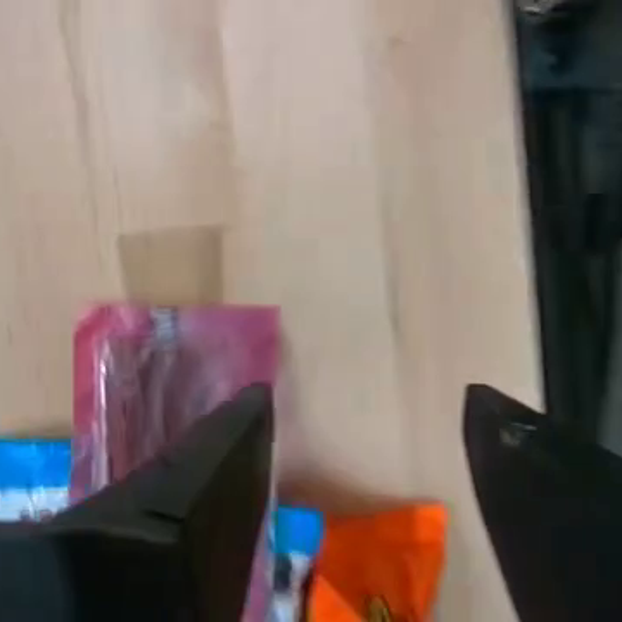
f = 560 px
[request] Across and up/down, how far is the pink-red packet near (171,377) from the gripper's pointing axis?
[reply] The gripper should go 5.6cm left and 2.0cm down.
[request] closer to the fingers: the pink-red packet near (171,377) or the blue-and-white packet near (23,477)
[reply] That would be the pink-red packet.
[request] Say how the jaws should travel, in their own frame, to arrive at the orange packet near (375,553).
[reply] Move 0.6cm right, 7.2cm down and 4.0cm forward.
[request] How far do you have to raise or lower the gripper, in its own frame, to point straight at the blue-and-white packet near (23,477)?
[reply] Go 4.2cm down.
